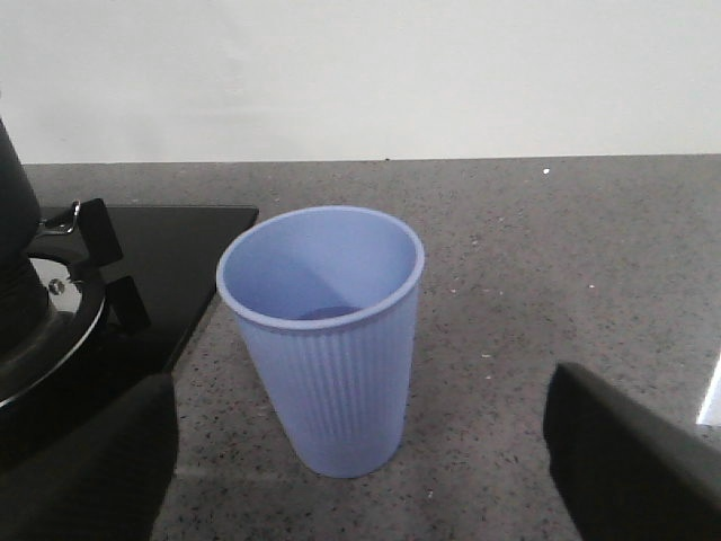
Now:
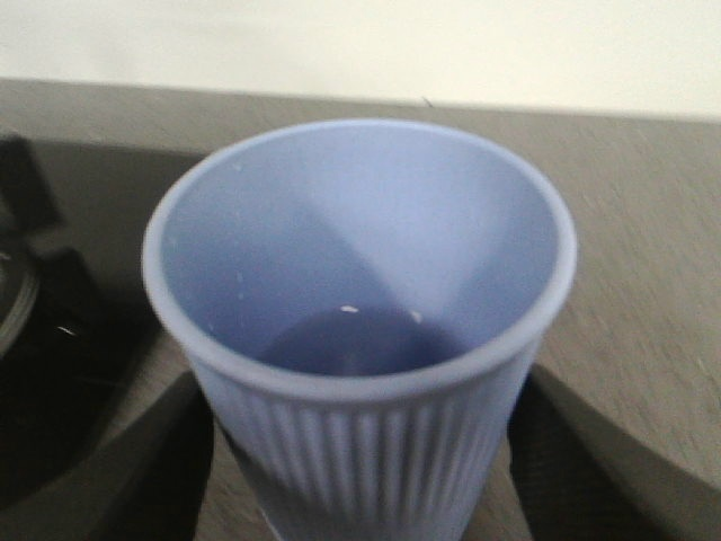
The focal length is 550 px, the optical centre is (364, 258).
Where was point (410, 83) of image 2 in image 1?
[369, 144]
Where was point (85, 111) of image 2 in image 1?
[119, 181]
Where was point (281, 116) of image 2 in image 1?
[271, 175]
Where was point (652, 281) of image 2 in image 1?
[539, 271]
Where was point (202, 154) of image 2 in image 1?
[212, 207]
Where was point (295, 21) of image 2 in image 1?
[278, 104]
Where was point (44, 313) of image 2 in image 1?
[110, 319]
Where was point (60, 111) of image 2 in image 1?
[99, 182]
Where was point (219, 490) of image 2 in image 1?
on the gripper
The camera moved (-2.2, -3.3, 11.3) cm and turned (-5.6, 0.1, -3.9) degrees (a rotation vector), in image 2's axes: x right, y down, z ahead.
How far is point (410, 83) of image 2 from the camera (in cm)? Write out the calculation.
Match in image 1: (369, 144)
Lens distortion: small
Without the rotation = (369, 144) rotated by (5.6, -0.1, 3.9) degrees = (378, 87)
Disparity in x = 378 - 410 = -32 px
Pixels from centre = 378 - 364 = 14 px
Depth = (focal length · move right - pixels from centre · move ahead) / disparity = (550 · (-2.2) - 14 · 11.3) / (-32) = (-1210 - 158.2) / (-32) = -1368.2 / (-32) = 42.8 cm
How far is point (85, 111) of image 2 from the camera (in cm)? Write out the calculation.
Match in image 1: (119, 181)
Lens distortion: small
Without the rotation = (119, 181) rotated by (5.6, -0.1, 3.9) degrees = (121, 108)
Disparity in x = 121 - 85 = 36 px
Pixels from centre = 121 - 364 = -243 px
Depth = (focal length · move right - pixels from centre · move ahead) / disparity = (550 · (-2.2) - (-243) · 11.3) / 36 = (-1210 - (-2745.9)) / 36 = 1535.9 / 36 = 42.7 cm
